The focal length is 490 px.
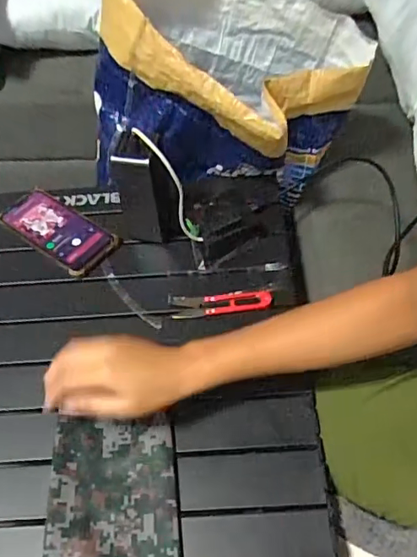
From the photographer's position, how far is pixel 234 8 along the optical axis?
698mm

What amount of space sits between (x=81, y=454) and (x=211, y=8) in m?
0.582

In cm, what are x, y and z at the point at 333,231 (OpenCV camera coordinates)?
(18.6, -6.6, 75.1)

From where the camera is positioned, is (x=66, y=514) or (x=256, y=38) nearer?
(x=66, y=514)

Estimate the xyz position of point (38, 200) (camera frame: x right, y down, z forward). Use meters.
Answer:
(-0.235, -0.102, 0.697)

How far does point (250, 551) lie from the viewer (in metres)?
0.417

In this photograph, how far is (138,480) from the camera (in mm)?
456

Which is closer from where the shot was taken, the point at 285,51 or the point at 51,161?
the point at 285,51

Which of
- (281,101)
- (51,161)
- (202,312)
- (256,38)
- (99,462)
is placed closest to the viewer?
(99,462)

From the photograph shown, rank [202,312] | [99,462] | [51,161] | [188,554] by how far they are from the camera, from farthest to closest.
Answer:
1. [51,161]
2. [202,312]
3. [99,462]
4. [188,554]

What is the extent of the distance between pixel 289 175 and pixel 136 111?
235mm

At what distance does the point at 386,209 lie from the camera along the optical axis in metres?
0.750

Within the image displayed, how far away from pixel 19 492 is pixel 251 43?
646 millimetres

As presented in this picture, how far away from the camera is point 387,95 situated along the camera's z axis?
2.910 ft

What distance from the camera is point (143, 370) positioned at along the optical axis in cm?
43.3

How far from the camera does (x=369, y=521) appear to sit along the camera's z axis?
1.506 ft

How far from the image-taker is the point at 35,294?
24.11 inches

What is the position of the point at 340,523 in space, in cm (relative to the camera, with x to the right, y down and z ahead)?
(13.2, 24.4, 45.9)

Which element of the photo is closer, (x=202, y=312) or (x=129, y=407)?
(x=129, y=407)

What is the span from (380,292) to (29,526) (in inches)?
15.38

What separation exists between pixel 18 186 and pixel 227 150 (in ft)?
2.079

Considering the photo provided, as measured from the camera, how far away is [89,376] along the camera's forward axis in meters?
0.430

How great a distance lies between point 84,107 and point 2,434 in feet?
2.189
